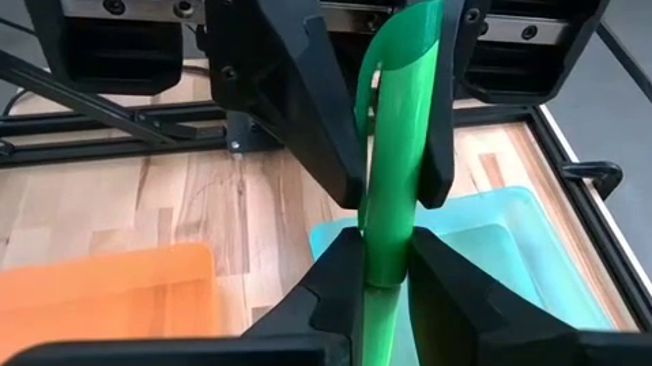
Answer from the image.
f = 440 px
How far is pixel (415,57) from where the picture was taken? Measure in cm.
9.4 cm
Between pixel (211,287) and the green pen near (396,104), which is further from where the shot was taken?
pixel (211,287)
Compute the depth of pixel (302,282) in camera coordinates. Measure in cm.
7.7 cm
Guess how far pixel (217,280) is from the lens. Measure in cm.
48.7 cm
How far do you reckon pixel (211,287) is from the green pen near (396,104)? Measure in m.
0.422 m
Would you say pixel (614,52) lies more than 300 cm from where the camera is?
no
